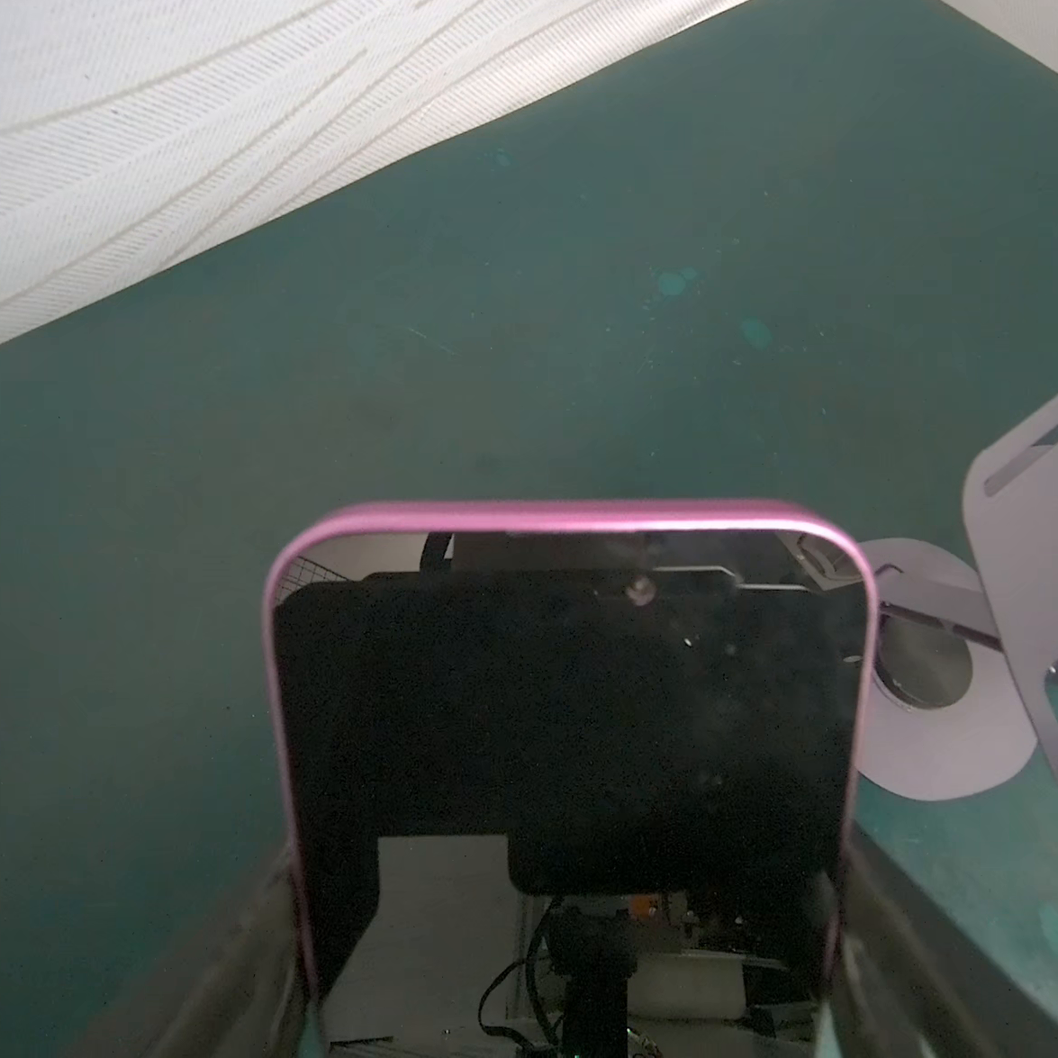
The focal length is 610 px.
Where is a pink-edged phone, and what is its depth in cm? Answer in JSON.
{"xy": [676, 793], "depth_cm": 7.4}
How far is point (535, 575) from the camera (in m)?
0.068
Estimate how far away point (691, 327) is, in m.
0.266
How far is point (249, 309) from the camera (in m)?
0.256
